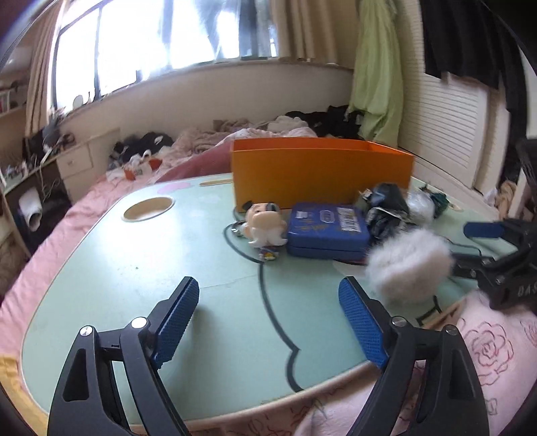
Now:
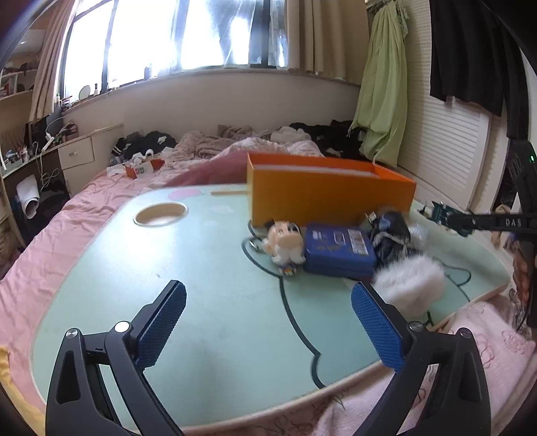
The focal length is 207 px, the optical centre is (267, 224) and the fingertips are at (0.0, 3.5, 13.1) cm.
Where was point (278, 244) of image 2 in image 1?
[254, 225]
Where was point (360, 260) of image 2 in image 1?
[351, 239]
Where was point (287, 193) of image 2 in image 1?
[271, 175]
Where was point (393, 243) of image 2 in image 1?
[389, 218]
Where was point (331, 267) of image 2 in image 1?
[317, 248]
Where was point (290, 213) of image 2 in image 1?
[276, 196]
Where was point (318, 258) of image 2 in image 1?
[303, 239]
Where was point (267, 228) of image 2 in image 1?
[246, 210]
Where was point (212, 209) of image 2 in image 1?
[200, 199]
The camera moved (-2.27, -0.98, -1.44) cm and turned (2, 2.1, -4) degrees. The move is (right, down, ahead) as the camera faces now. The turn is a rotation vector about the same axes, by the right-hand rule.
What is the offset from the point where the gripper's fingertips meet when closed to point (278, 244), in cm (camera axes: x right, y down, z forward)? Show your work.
In image 1: (254, 225)
Lens distortion: small
With the camera's turn undone = (254, 225) rotated by (-2, -2.1, 4) degrees = (246, 231)
Disparity in x = 246 - 278 = -32 px
Pixels from centre = 246 - 267 = -21 px
Depth = (focal length * move right - pixels from centre * move ahead) / disparity = (207 * (-2.27) - (-21) * (-1.44)) / (-32) = (-469.89 - 30.24) / (-32) = -500.13 / (-32) = 15.6 cm
Right of the camera = (x - centre x) * depth / focal length = (278 - 267) * 15.6 / 207 = 0.8 cm
Down from the camera = (y - centre y) * depth / focal length = (244 - 224) * 15.6 / 207 = 1.5 cm
From the fingertips = (right, down, depth) - fingertips = (0.8, 1.5, 15.6) - (0.0, 3.5, 13.1) = (0.8, -2.0, 2.5) cm
If I closed now, would that point be between the fingertips? no
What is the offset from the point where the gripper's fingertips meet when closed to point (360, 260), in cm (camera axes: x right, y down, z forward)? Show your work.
In image 1: (351, 239)
Lens distortion: too large to triangulate
Depth by eye ≈ 15.5 cm
Right of the camera ≈ 7.6 cm
Down from the camera ≈ 2.9 cm
From the fingertips = (right, down, depth) - fingertips = (7.6, 2.9, 15.5) - (0.0, 3.5, 13.1) = (7.6, -0.6, 2.4) cm
If I closed now, would that point be between the fingertips? no
